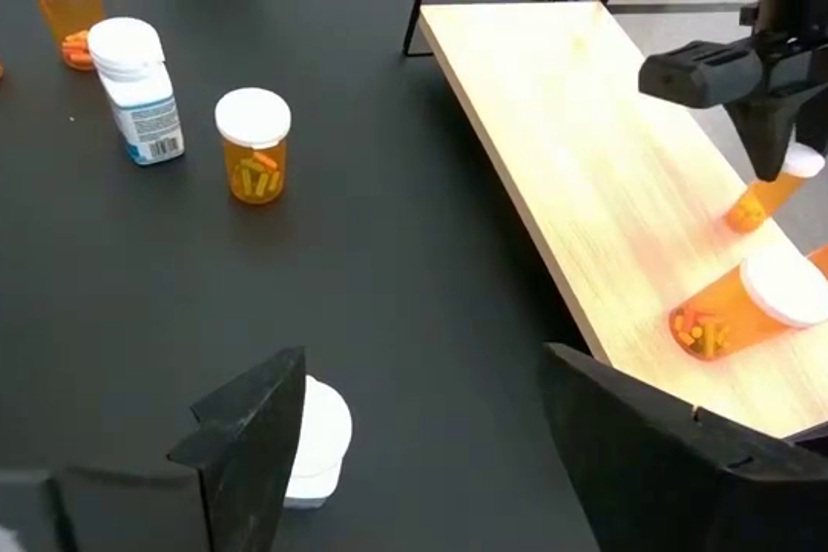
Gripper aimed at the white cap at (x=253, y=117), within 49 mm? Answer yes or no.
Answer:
no
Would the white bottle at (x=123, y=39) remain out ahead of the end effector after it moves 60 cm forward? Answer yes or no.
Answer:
no
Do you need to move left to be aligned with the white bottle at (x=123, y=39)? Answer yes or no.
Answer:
yes
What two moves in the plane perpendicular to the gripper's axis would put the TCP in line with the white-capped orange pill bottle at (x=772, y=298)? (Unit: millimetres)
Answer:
190 mm to the right and 41 mm down
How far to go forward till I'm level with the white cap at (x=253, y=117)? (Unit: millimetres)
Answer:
223 mm
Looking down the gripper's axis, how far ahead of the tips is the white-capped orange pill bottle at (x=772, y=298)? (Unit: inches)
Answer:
5.3 in
